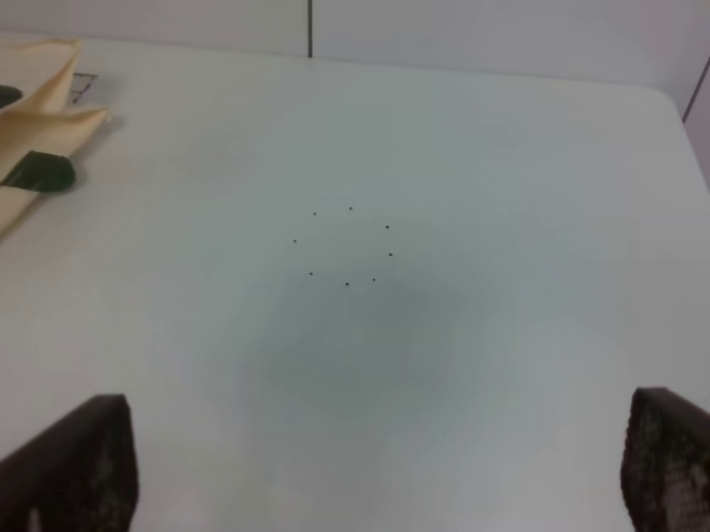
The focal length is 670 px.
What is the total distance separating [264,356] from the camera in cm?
46.1

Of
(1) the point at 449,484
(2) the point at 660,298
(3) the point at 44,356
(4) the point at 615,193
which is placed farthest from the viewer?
(4) the point at 615,193

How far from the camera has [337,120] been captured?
64.8 cm

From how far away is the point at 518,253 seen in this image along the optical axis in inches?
21.18

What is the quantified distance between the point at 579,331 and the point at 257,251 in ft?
0.811

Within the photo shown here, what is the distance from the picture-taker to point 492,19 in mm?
672

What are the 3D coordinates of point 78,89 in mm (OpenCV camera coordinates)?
(-271, -173, 662)

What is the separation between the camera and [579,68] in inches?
27.62

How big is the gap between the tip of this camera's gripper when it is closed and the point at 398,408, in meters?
0.324

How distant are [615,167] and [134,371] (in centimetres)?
44.5

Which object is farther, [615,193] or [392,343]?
[615,193]

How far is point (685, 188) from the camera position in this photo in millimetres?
600

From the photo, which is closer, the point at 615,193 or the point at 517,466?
the point at 517,466

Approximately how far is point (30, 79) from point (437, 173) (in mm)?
381

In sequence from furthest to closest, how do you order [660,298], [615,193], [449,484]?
[615,193] > [660,298] > [449,484]

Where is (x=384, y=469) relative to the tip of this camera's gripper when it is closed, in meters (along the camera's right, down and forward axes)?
(0.014, 0.092, 0.289)

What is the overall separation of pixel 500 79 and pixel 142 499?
0.533 meters

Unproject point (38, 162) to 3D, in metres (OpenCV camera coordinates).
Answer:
(-0.260, -0.086, 0.556)

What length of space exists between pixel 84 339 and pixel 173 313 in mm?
60

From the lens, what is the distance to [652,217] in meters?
0.572

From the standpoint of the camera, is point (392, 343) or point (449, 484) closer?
point (449, 484)

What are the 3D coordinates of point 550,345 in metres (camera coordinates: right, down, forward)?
(0.136, 0.055, 0.478)

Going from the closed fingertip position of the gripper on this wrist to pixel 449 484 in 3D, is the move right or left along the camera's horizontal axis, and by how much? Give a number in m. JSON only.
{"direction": "right", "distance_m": 0.052}

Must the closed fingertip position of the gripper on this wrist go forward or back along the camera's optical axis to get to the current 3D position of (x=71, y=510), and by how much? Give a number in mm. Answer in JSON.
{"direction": "back", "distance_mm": 24}

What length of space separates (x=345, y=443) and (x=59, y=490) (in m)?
0.337

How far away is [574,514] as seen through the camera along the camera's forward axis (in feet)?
1.297

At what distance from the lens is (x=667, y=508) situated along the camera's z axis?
106 millimetres
